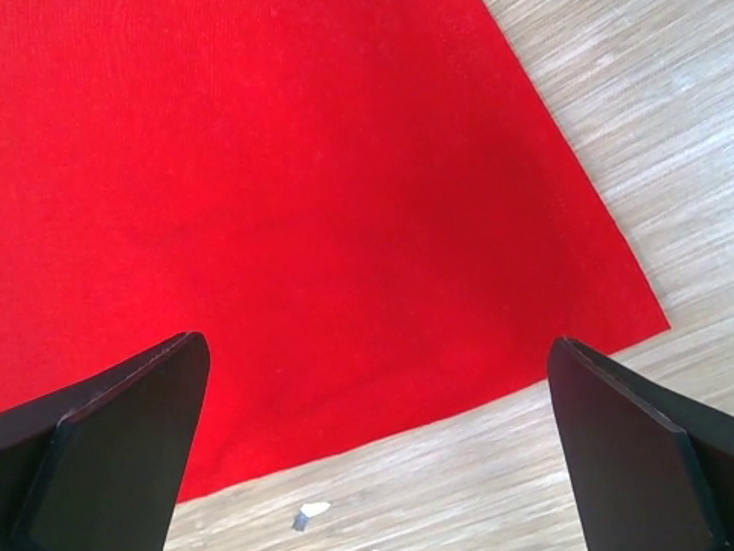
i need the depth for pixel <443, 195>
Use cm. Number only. 23.9
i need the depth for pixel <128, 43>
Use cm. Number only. 27.5
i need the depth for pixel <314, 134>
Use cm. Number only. 25.2
